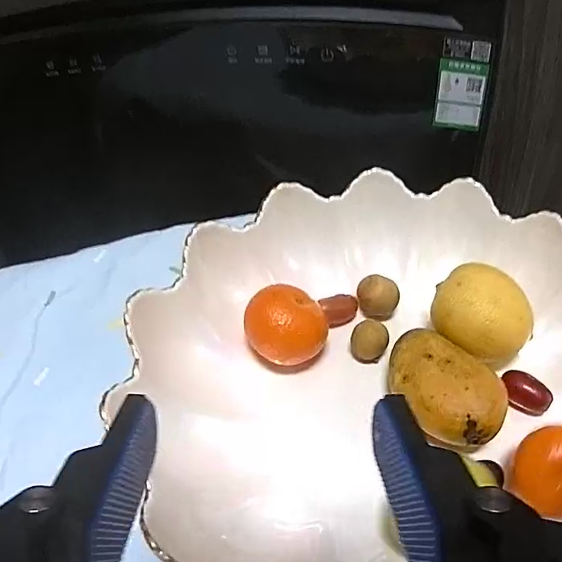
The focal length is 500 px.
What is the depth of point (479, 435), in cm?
21.1
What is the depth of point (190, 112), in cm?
45.0
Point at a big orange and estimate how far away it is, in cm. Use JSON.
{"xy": [285, 325], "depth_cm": 26.0}
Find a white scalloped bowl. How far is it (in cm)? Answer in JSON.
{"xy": [267, 504], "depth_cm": 21.9}
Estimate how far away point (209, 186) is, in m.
0.508
